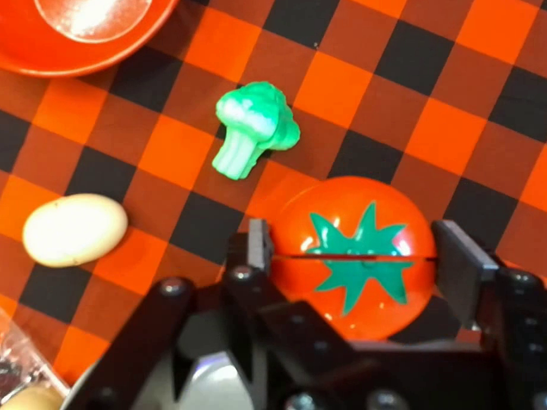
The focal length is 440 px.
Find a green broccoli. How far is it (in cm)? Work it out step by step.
Position in the image: (255, 112)
Endpoints: (225, 94), (262, 152)
Size in the image = sqrt((262 - 225)^2 + (152 - 94)^2) = 69 px
Actual size: about 4.1 cm
Distance from the camera = focal length * actual size / size in the image = 440 * 4.1 / 69 = 26.1 cm
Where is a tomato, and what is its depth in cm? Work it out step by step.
Position in the image: (350, 220)
Endpoints: (286, 204), (426, 303)
Size in the image = sqrt((426 - 286)^2 + (303 - 204)^2) = 171 px
Actual size: about 6.0 cm
Distance from the camera = focal length * actual size / size in the image = 440 * 6.0 / 171 = 15.4 cm
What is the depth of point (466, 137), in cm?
29.4
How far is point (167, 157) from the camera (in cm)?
30.6
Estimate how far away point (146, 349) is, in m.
0.093
